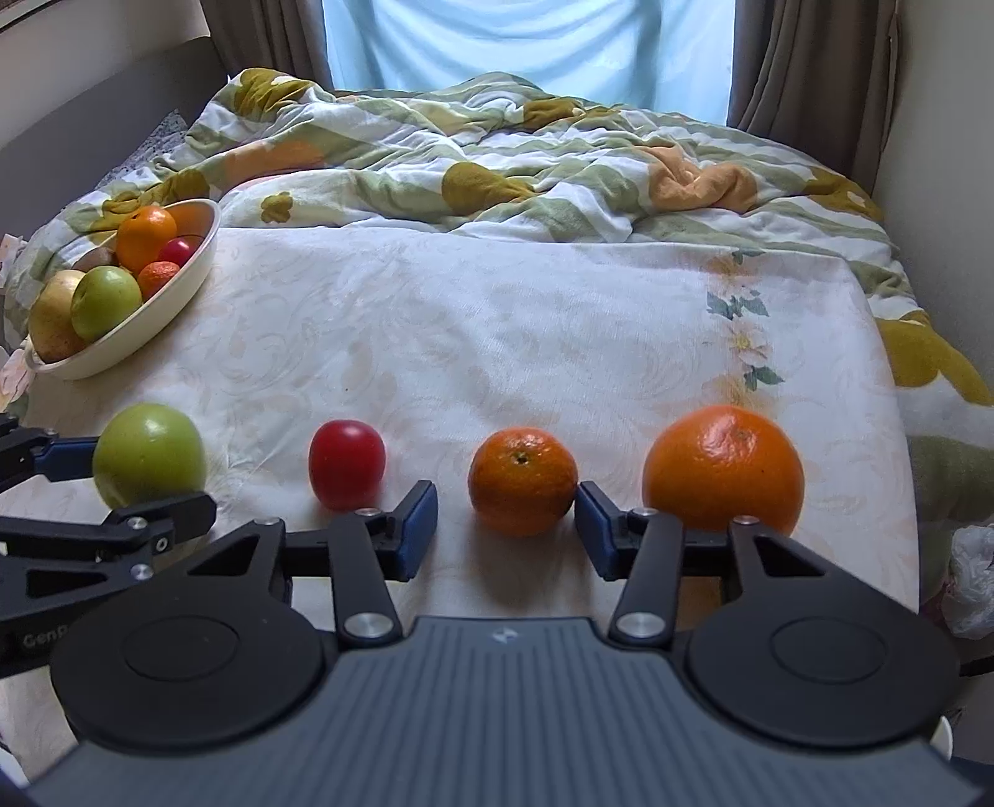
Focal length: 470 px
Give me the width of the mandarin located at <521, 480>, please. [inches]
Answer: 1.4
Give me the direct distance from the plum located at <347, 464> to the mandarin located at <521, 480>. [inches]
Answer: 2.4
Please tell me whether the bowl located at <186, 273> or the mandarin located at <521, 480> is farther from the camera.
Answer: bowl
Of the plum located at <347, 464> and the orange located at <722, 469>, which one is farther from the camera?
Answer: plum
